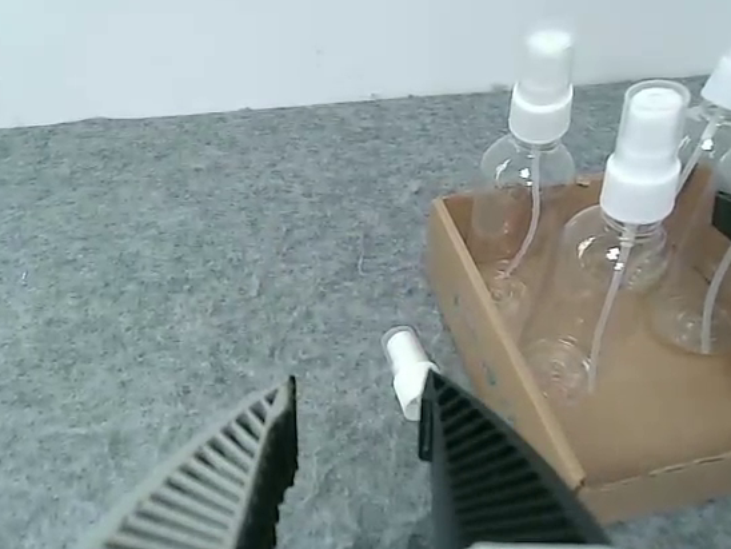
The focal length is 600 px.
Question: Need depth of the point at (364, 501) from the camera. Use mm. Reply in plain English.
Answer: The point at (364, 501) sits 275 millimeters from the camera.

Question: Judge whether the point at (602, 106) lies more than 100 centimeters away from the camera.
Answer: No.

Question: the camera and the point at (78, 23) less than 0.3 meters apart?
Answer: No.

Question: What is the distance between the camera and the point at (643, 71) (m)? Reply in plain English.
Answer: The distance from the camera to the point at (643, 71) is 0.554 meters.

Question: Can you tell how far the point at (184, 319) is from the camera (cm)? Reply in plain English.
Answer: The point at (184, 319) appears at a camera distance of 35.2 centimeters.

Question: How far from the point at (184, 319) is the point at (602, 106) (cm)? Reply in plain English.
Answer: Taking depth into account, the point at (602, 106) and the point at (184, 319) are 38.7 centimeters apart.

